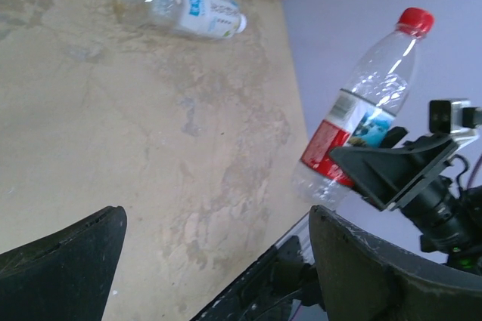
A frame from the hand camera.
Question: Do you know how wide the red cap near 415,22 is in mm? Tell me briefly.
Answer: Best guess: 31 mm.

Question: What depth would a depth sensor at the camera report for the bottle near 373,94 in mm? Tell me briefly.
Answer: Roughly 328 mm from the viewpoint.

